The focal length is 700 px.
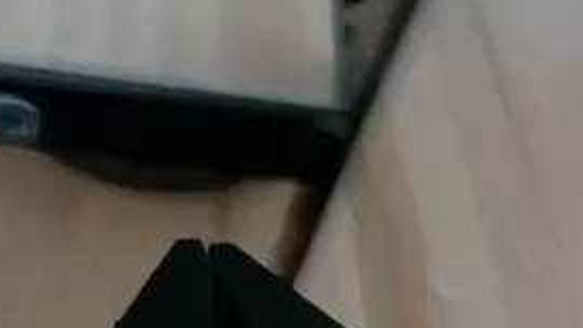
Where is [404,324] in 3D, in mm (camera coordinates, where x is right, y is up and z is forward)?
(33, -50, 229)

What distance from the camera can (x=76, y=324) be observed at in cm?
20.6

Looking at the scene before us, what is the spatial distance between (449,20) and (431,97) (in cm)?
5.5

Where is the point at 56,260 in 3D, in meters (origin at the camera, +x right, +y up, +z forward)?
(-0.077, -0.032, 0.218)

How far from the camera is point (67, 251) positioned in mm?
221

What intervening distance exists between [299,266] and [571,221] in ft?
0.339

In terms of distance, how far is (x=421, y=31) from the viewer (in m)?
0.330

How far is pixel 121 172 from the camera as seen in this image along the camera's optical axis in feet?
0.808

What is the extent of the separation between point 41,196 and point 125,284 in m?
0.045

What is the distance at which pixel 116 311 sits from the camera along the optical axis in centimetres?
21.2

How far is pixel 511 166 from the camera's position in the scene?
0.935ft

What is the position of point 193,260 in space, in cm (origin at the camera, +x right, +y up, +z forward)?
(-1.4, -1.3, 9.6)

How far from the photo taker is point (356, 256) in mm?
243

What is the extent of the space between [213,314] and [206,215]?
16.1 cm

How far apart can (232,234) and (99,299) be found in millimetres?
51

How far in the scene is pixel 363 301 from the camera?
0.232 m

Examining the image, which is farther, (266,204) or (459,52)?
(459,52)

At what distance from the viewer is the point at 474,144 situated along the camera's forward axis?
0.947ft

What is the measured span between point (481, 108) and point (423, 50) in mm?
37
